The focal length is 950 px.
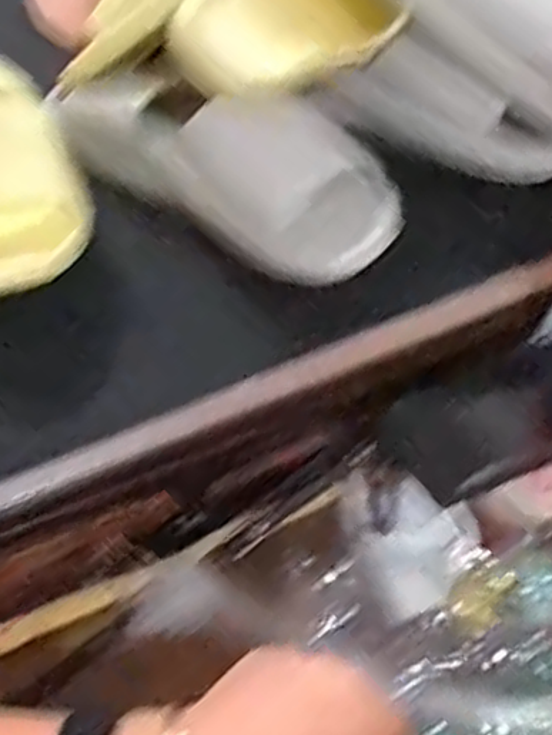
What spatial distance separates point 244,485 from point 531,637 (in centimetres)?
18.9

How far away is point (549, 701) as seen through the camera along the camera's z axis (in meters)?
0.550

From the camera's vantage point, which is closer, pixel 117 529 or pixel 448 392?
pixel 117 529

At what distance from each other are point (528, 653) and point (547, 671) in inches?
0.53

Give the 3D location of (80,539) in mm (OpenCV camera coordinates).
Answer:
(-117, 102, 571)

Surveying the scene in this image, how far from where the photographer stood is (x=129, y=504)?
57.3 cm

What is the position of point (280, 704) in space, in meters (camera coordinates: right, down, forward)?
(0.001, 0.152, 0.447)

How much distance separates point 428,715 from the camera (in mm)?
534

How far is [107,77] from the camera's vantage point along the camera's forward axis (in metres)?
0.671

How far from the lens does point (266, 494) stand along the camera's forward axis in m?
0.623

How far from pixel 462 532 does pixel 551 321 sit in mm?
147

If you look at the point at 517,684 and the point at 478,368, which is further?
the point at 478,368

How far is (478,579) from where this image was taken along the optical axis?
596 millimetres

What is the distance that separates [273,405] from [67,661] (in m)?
0.195

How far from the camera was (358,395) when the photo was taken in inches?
24.19

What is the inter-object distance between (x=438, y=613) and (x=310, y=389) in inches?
6.02

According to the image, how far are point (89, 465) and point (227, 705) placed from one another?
158mm

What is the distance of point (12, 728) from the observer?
45.2cm

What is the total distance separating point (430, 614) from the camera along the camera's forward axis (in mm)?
590

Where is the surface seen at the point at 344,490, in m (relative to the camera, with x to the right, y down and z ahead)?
(0.043, 0.077, 0.620)

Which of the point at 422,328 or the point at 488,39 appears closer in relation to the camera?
the point at 422,328
